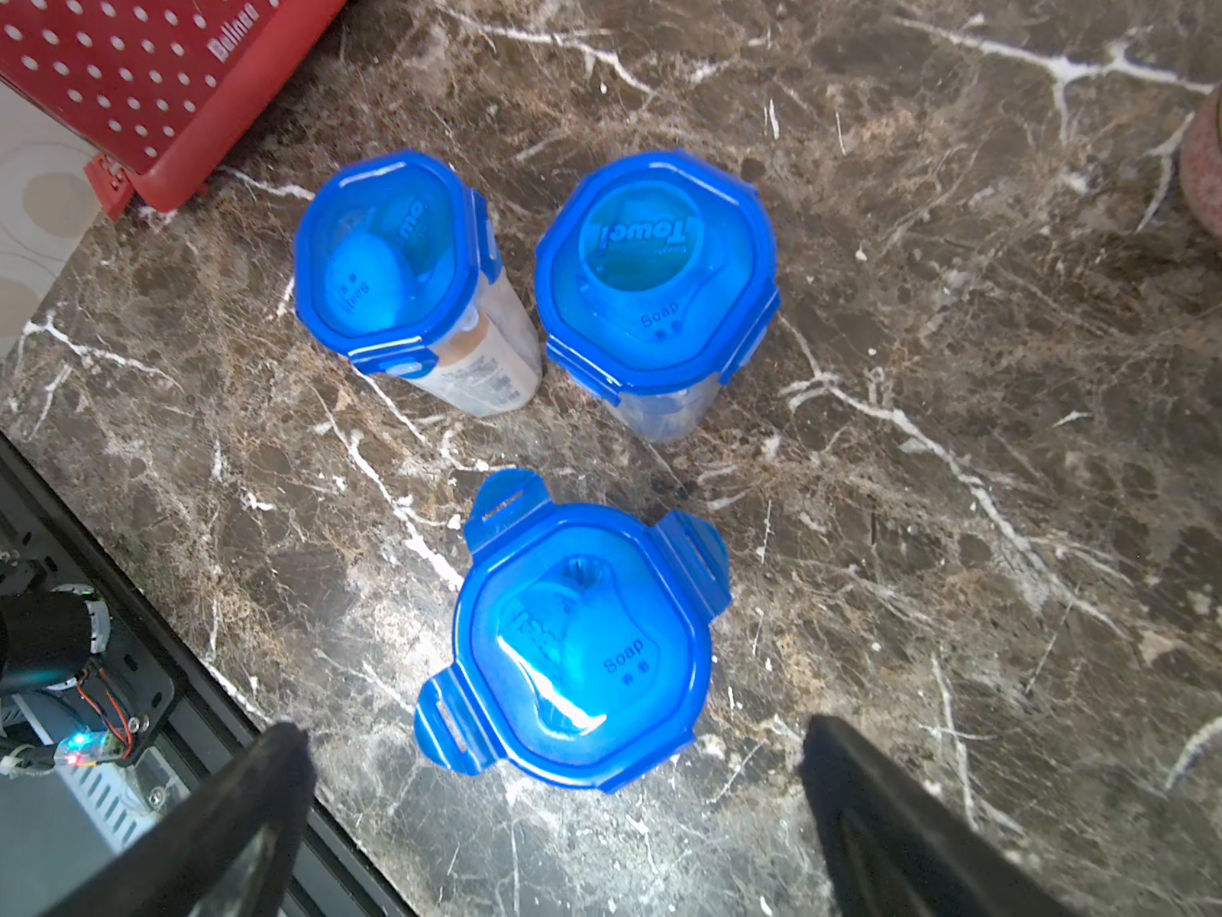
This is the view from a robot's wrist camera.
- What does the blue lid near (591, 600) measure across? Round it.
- 9 cm
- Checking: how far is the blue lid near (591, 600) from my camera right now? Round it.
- 17 cm
